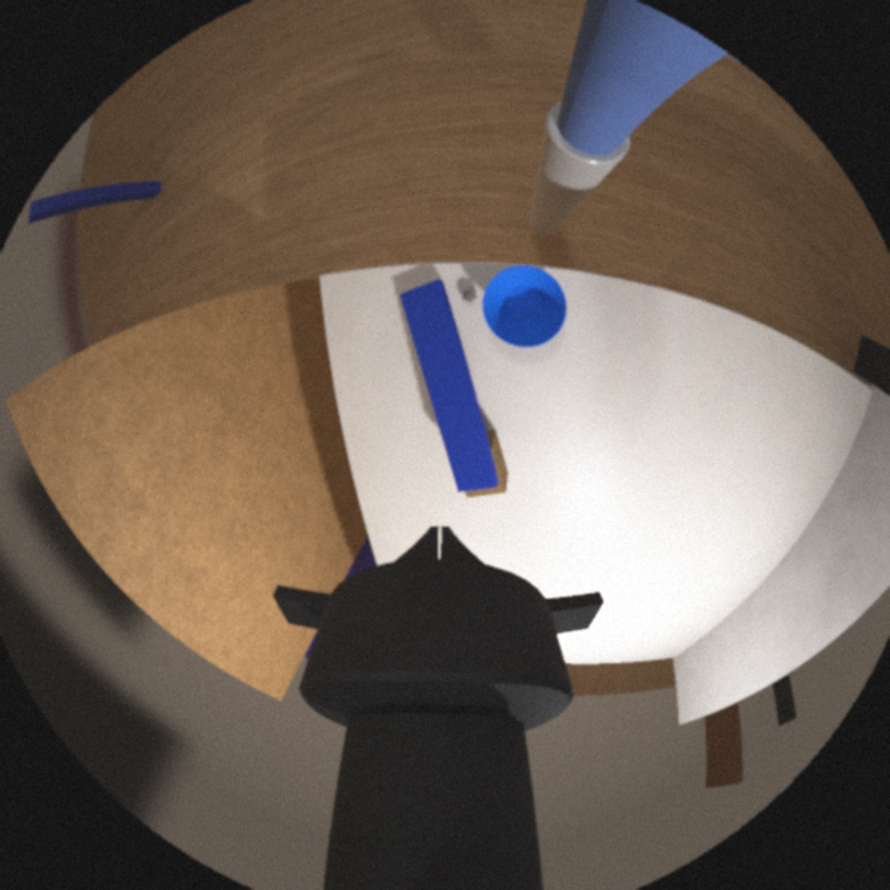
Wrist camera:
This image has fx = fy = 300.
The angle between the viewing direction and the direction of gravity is 35 degrees.
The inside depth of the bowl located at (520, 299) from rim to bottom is 0.035 m.
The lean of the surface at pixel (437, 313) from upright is 77 degrees.
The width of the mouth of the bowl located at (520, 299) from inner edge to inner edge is 0.082 m.
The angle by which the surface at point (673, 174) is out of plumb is 90 degrees.
